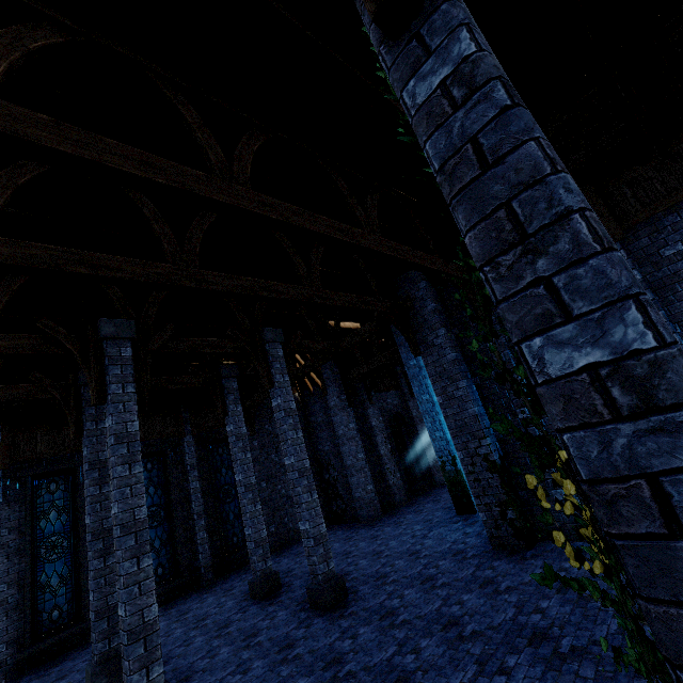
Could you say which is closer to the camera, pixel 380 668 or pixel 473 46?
pixel 473 46

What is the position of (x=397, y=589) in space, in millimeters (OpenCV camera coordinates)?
(1305, 5778, 7953)

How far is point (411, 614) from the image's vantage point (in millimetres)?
6691

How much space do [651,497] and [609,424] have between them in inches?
10.2

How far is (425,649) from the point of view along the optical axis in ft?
18.0

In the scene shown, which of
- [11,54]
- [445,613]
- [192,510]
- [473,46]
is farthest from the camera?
[192,510]

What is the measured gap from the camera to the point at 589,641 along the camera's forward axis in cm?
462

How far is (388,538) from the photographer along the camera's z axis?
1230 centimetres

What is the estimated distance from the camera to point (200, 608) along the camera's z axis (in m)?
10.8

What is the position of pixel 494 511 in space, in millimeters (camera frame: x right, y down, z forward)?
(3822, 4248, 8523)

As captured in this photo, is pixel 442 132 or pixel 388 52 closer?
pixel 442 132

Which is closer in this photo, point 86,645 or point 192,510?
point 86,645

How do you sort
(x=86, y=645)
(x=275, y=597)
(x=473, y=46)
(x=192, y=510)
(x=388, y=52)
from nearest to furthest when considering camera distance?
1. (x=473, y=46)
2. (x=388, y=52)
3. (x=275, y=597)
4. (x=86, y=645)
5. (x=192, y=510)

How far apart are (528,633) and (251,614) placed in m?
7.15

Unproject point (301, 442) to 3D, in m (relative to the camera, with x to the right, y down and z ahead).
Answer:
(-1.10, 2.77, 9.38)

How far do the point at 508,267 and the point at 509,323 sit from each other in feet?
0.83

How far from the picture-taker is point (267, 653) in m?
6.83

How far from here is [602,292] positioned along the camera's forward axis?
4.21ft

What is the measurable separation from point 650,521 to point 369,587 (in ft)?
30.2

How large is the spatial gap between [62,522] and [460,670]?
1322cm

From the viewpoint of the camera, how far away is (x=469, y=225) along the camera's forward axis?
1667 mm

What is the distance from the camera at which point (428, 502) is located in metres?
16.3

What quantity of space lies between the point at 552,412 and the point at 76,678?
12.9 metres
